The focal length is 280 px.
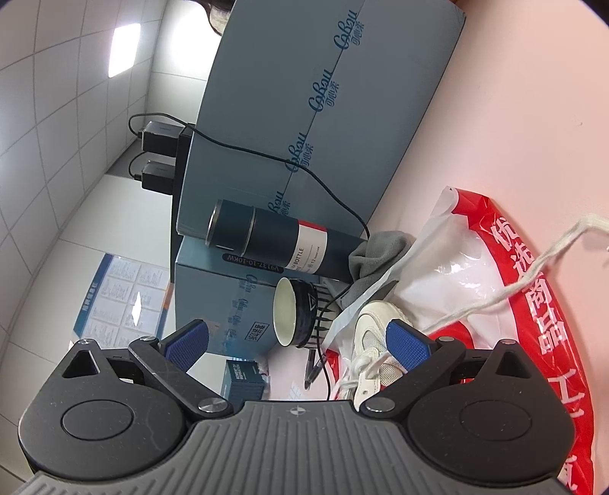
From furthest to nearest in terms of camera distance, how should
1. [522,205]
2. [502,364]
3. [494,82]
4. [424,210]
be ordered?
[424,210] > [494,82] > [522,205] > [502,364]

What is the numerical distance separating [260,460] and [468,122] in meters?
0.335

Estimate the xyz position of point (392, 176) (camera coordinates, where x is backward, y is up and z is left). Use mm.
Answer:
(-386, 113, -142)

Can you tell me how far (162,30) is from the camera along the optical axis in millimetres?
2657

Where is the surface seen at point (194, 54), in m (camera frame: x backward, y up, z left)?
(-3.019, 2.749, 1.375)

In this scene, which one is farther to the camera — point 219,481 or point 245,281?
point 245,281

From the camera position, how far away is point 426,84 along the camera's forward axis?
0.299 meters

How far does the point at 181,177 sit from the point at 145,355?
40.4 cm

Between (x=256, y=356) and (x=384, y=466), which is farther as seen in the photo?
(x=256, y=356)

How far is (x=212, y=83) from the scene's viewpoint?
28.8 centimetres

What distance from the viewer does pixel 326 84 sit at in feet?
0.980

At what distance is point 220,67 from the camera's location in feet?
0.908

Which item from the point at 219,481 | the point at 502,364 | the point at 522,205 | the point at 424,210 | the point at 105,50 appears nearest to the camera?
the point at 219,481

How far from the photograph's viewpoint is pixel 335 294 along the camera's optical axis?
1.333ft

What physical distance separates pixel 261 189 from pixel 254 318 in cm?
35.5

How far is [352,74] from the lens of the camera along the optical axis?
292 millimetres

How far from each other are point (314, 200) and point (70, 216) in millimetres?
3206

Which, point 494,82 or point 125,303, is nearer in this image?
point 494,82

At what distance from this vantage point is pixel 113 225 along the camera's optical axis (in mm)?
2581

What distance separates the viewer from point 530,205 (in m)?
0.165

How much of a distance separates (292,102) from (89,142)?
10.443 ft

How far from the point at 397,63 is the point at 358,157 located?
0.464 feet

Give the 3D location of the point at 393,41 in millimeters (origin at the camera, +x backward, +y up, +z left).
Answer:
(-263, 263, -122)
